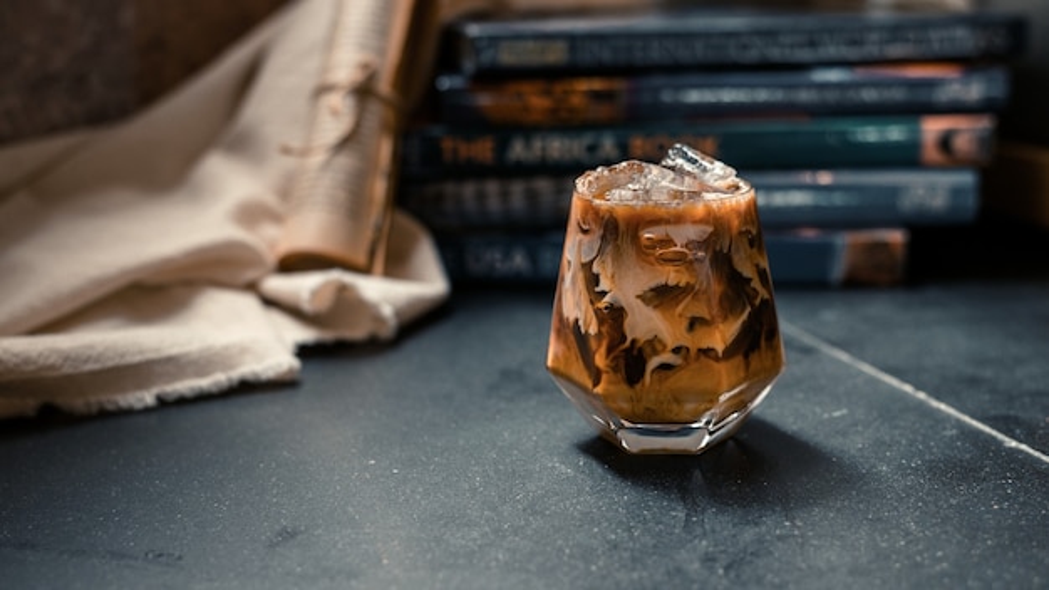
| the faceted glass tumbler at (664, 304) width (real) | 2.8 in |
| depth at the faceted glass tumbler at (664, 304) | 23.6 in |
